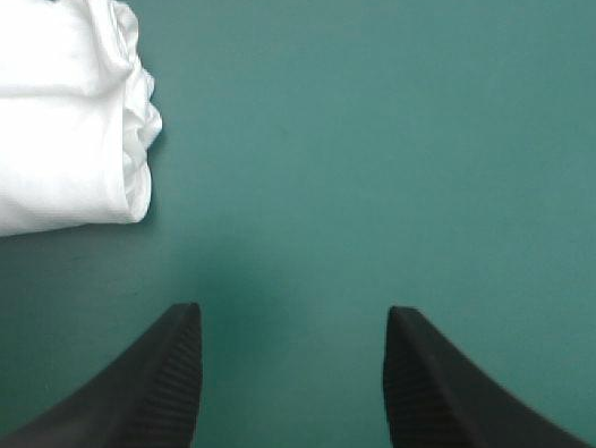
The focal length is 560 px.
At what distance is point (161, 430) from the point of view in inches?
3.61

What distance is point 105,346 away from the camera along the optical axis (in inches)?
12.07

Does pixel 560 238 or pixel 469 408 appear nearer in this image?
pixel 469 408

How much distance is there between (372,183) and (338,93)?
60 millimetres

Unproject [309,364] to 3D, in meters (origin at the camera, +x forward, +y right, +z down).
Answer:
(0.318, 0.007, 0.079)

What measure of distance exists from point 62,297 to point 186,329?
0.752ft

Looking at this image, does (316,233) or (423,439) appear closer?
(423,439)

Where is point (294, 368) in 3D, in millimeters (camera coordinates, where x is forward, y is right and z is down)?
(317, -2, 80)

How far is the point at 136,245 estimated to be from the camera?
31.5 centimetres

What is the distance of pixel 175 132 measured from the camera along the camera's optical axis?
327mm

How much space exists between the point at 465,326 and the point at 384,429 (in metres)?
0.074

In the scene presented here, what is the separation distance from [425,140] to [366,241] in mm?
73

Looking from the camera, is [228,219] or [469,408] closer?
[469,408]

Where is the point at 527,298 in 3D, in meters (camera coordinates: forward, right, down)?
(0.335, 0.134, 0.044)

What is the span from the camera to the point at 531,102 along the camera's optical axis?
13.86 inches

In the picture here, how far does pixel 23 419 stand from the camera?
0.295 m

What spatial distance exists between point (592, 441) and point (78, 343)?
0.947ft

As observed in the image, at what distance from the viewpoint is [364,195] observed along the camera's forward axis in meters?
0.335

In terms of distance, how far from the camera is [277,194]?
0.329 metres

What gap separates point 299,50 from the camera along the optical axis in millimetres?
344

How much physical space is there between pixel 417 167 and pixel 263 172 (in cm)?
9.4
